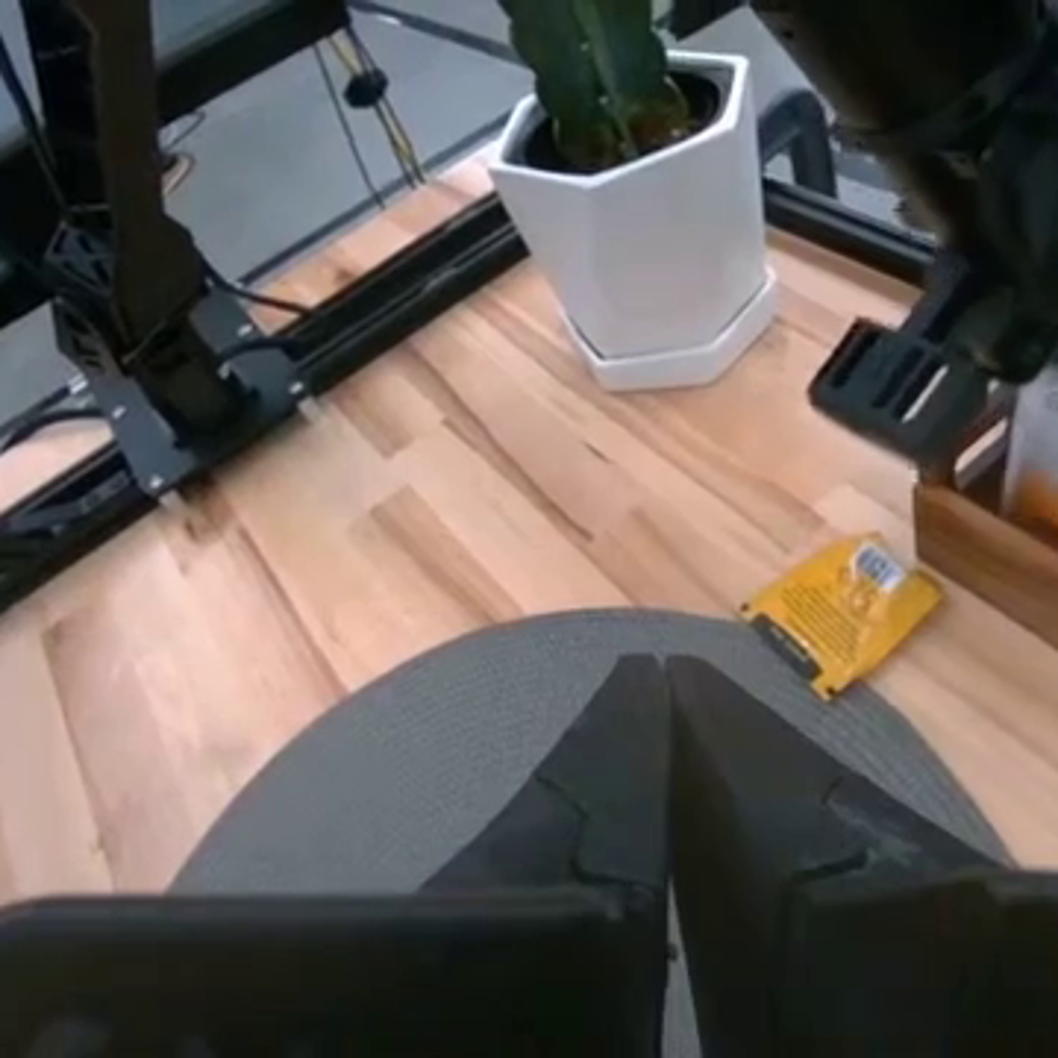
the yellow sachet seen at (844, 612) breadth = 6.1 cm.
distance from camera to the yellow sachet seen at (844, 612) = 41.4 cm.
